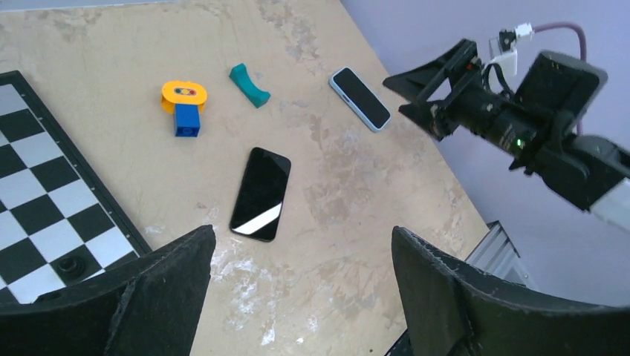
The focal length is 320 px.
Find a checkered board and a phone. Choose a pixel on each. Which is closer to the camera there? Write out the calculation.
Checkered board: at (70, 236), depth ≈ 35.3 cm
Phone: at (255, 220), depth ≈ 47.8 cm
Depths: 35.3 < 47.8
Closer to the camera: checkered board
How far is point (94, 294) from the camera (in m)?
0.07
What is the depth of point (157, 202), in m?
0.43
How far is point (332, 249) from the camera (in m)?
0.53
